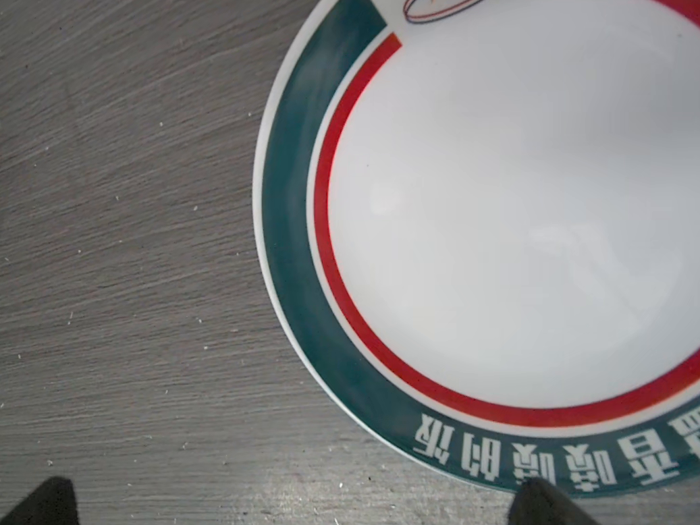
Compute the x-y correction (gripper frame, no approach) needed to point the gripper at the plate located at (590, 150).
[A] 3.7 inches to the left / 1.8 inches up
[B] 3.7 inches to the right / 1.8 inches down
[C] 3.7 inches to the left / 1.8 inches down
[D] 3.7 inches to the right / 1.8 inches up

D

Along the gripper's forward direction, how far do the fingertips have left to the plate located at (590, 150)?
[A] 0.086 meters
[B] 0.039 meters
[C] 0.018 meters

A

